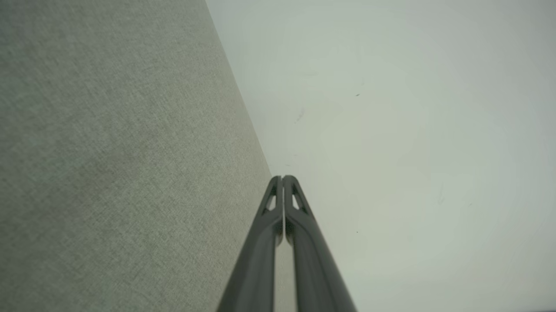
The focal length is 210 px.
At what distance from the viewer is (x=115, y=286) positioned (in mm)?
117

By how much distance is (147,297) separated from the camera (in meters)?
0.13

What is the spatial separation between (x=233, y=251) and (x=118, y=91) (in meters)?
0.18

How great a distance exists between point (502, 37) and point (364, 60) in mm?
320

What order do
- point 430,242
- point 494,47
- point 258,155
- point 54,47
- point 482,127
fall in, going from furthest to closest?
1. point 430,242
2. point 482,127
3. point 494,47
4. point 258,155
5. point 54,47

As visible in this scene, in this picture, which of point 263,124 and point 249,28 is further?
point 263,124

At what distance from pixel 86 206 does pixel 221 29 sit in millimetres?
551

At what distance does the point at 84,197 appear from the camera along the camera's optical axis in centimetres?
10.9

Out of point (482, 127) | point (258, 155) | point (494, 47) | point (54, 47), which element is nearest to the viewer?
point (54, 47)

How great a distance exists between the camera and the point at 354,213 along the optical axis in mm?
815

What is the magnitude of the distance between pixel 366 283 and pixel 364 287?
4.0 centimetres

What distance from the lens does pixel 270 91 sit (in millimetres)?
597

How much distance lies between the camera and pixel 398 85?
559 mm

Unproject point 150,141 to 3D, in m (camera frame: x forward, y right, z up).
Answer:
(0.153, -0.092, 0.017)

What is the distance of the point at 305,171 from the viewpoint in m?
0.73

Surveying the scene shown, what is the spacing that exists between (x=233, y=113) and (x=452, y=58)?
0.58 meters

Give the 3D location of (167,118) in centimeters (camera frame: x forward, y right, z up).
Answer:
(17.2, -9.0, 3.9)

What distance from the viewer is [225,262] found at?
210 mm

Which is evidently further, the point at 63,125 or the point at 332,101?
the point at 332,101

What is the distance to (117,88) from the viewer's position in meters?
0.14

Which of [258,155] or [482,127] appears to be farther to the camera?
[482,127]

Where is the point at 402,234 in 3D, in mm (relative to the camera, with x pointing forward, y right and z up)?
(853, 504, -281)

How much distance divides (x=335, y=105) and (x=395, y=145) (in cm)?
23.5
